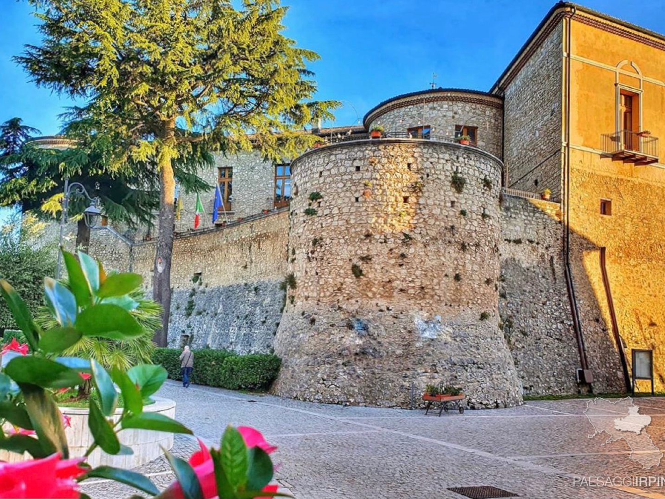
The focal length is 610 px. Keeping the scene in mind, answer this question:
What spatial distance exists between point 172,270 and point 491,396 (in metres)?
16.1

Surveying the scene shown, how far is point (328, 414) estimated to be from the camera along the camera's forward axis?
12.4m

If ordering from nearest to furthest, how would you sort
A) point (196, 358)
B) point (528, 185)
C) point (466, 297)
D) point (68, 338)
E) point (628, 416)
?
point (68, 338) → point (628, 416) → point (466, 297) → point (196, 358) → point (528, 185)

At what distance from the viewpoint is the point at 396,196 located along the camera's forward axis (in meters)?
15.5

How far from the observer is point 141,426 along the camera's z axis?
2.90ft

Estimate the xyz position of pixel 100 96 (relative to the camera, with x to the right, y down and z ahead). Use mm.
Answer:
(-7142, -4711, 18830)

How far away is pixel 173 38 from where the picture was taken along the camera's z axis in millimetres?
17991

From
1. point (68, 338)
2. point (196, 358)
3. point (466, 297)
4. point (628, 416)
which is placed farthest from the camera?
point (196, 358)

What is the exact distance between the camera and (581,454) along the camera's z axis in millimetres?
8804

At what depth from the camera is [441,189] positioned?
15716 mm

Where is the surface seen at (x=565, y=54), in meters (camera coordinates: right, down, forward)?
(7.60, -6.38, 20.03)

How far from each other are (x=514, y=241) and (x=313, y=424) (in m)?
10.5

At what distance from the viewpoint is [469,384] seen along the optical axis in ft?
47.1

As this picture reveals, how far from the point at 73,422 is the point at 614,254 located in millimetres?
18155

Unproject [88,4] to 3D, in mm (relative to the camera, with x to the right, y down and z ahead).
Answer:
(-7000, -7040, 17581)

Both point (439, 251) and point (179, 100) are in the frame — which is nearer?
point (439, 251)

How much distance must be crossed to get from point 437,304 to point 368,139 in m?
4.57

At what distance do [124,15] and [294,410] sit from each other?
12.5 m

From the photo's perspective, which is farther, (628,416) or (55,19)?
(55,19)

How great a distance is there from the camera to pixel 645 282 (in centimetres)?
2033

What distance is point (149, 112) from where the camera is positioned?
19661 mm

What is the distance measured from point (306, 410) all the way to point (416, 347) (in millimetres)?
3233

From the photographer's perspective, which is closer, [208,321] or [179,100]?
[179,100]
